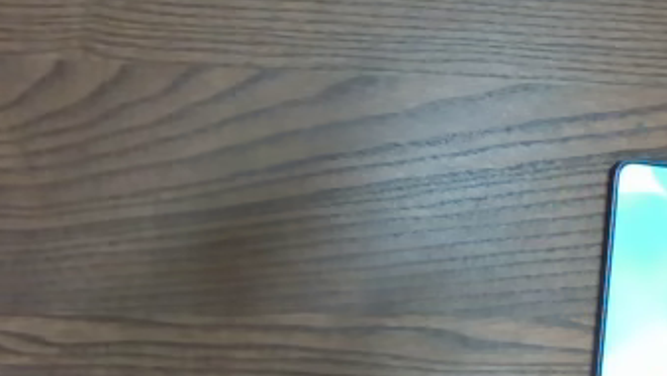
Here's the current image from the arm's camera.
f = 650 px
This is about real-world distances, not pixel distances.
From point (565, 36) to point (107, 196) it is 242 mm.
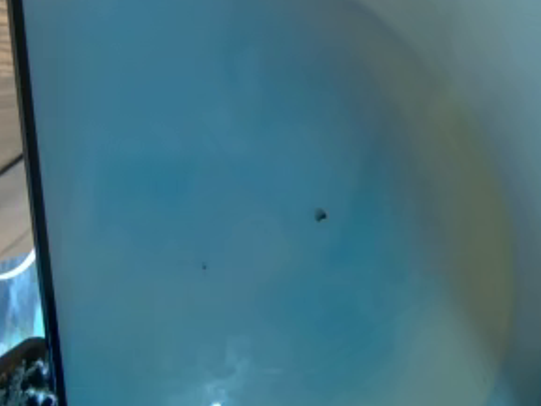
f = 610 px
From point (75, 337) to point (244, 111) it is 41 mm.
